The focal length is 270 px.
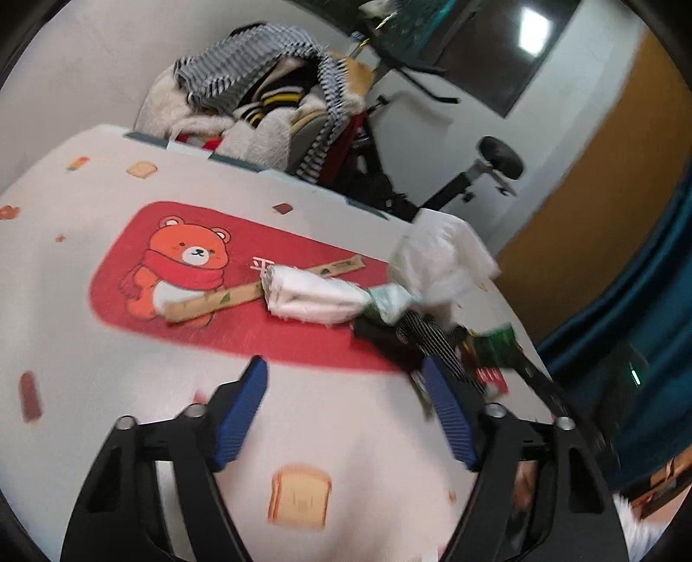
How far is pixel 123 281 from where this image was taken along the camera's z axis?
168 mm

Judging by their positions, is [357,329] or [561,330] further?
[561,330]

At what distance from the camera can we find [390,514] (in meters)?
0.144

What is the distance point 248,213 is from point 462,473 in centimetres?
38.4

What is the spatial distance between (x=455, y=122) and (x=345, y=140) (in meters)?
0.627

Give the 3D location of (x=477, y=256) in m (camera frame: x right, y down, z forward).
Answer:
(0.126, -0.030, 0.229)

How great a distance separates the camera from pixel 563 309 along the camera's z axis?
575 millimetres

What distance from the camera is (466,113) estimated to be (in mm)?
960

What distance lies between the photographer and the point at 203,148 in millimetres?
530

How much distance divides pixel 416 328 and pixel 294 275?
0.131 m

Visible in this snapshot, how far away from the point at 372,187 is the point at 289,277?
85.2 centimetres

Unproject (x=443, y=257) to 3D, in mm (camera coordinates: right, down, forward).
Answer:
(93, -29, 239)

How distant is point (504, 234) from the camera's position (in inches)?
42.56

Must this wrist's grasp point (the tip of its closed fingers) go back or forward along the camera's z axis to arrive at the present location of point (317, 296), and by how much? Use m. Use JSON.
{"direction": "forward", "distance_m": 0.099}

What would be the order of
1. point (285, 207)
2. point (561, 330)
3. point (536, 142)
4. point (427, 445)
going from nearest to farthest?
1. point (427, 445)
2. point (285, 207)
3. point (561, 330)
4. point (536, 142)

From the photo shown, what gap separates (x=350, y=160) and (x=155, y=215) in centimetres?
95.4

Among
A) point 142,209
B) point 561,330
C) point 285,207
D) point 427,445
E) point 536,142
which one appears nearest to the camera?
point 427,445

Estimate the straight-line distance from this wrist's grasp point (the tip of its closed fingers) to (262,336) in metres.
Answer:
0.104

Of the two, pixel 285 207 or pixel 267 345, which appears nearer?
pixel 267 345

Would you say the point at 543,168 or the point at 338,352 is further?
the point at 543,168

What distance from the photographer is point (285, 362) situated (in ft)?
0.666

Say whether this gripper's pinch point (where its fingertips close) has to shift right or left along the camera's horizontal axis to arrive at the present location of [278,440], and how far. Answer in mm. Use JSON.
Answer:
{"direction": "left", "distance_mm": 45}

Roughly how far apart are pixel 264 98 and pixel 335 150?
0.336m

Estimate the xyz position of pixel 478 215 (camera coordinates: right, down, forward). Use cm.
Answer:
(63.7, -34.3, 111.5)

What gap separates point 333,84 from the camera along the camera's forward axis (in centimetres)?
57.7

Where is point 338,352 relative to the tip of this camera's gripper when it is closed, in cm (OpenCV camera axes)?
(-0.5, 2.4, 10.5)

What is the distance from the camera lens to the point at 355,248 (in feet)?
1.237
